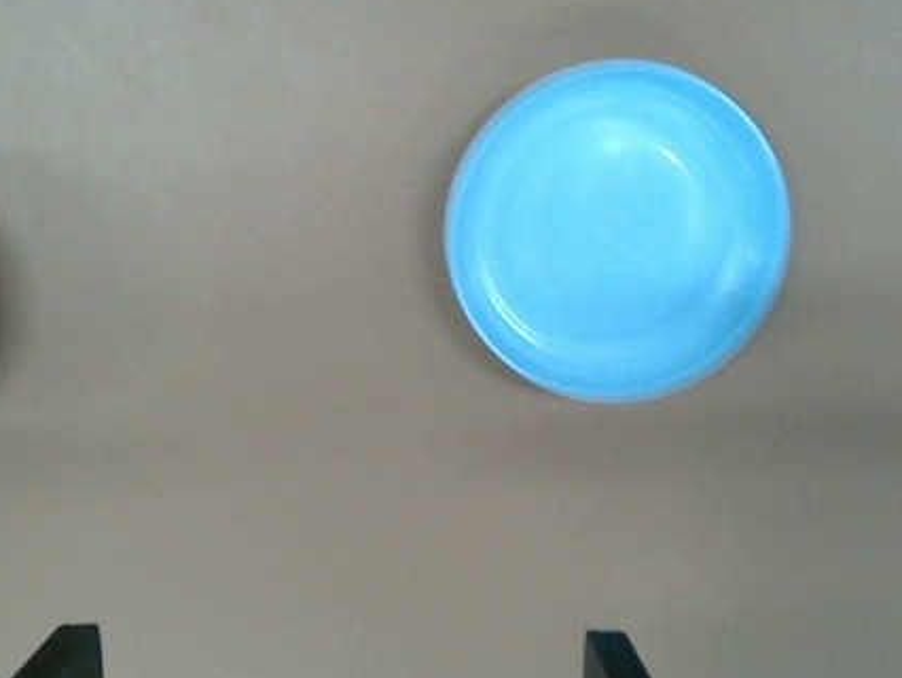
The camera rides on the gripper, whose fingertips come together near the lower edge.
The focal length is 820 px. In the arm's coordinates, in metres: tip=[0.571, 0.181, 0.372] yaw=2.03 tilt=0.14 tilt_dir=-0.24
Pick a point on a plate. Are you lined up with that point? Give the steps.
Plate: at (619, 229)
Going straight down, the gripper lands at: (436, 312)
Offset right in the image ~ 0.112 m
Offset up in the image ~ 0.053 m
Image right, in the arm's axes = (cos(yaw), sin(yaw)) = (cos(2.03), sin(2.03)) = (-0.443, 0.896)
Image up, in the arm's axes = (-sin(yaw), cos(yaw)) = (-0.896, -0.443)
Move = offset right * image right + offset up * image up = 0.112 * (-0.443, 0.896) + 0.053 * (-0.896, -0.443) = (-0.097, 0.077) m
New position = tip + move = (0.571, 0.181) + (-0.097, 0.077) = (0.474, 0.258) m
Distance to move = sqrt((-0.097)**2 + 0.077**2) = 0.124 m
Lined up (within 0.02 m)? 0.124 >= 0.02, so no
